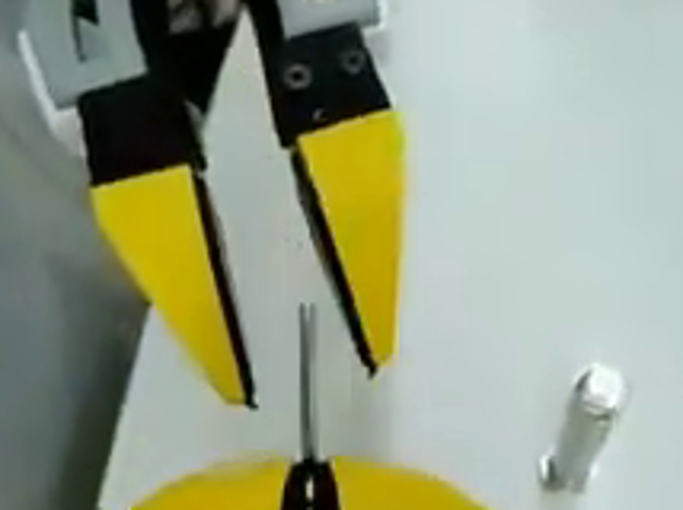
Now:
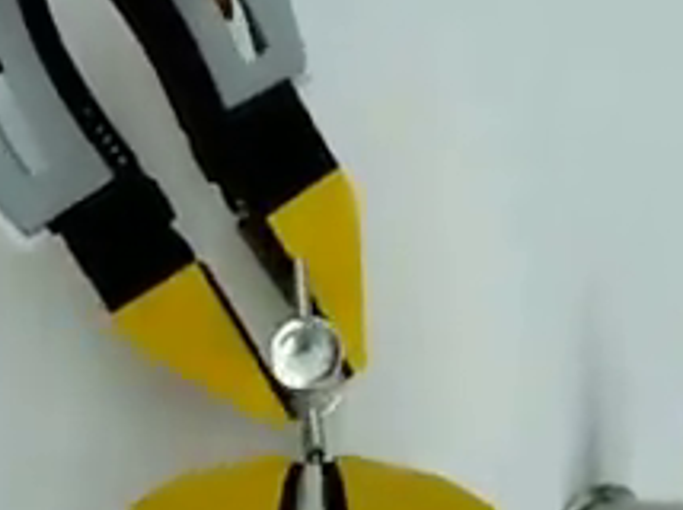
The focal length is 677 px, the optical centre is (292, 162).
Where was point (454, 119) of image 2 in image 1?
[652, 267]
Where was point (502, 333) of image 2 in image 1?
out of view
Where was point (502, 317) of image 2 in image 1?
out of view
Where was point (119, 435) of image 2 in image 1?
out of view
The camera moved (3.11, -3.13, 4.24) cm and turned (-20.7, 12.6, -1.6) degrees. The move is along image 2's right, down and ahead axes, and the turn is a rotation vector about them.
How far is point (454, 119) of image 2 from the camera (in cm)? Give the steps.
In image 1: (652, 267)
Lens distortion: too large to triangulate
Depth by eye ~ 20.4 cm
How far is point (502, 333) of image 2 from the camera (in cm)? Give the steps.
In image 1: out of view, so can't triangulate
Depth by eye ~ 17.6 cm
